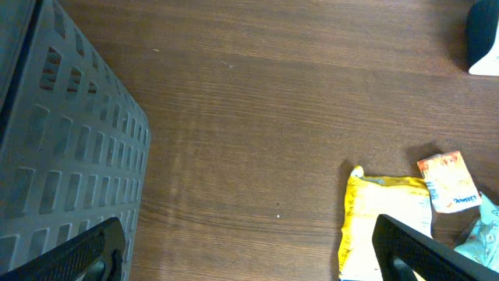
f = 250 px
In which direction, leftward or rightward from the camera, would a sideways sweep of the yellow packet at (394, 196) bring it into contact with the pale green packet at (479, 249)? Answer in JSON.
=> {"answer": "rightward"}
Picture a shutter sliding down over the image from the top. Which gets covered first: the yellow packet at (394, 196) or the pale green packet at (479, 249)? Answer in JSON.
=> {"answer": "the yellow packet"}
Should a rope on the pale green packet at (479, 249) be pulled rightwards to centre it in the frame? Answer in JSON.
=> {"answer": "no"}
